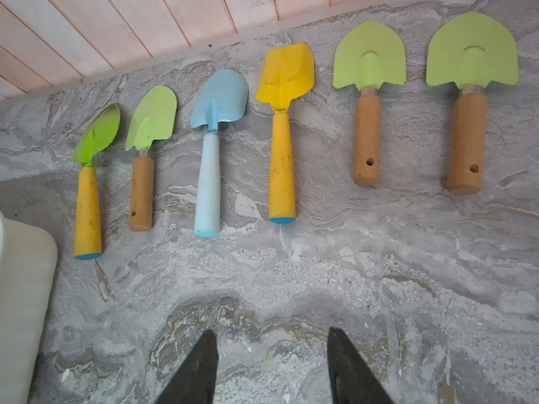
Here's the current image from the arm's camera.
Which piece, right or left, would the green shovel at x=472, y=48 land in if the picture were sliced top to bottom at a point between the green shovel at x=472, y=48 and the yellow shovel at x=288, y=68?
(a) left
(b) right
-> (b)
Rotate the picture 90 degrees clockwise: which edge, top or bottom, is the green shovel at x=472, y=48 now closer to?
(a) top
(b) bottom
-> (b)
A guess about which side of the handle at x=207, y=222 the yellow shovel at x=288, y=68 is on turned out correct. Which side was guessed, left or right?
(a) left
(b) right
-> (b)
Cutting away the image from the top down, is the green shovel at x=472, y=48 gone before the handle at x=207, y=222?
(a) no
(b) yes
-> (b)
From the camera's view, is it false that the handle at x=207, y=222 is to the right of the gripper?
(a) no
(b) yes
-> (b)
